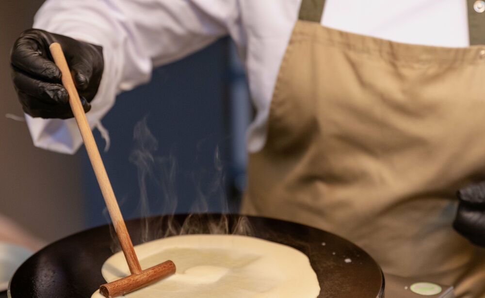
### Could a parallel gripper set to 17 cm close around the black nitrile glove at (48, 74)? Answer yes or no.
yes

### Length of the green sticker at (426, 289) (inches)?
~1.2 in

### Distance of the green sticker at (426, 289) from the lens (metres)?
~0.805 m

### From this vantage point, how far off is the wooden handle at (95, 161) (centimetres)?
~79.6 cm

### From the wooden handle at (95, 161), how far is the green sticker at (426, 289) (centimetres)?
~35.6 cm

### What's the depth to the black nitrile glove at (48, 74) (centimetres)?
~81.9 cm

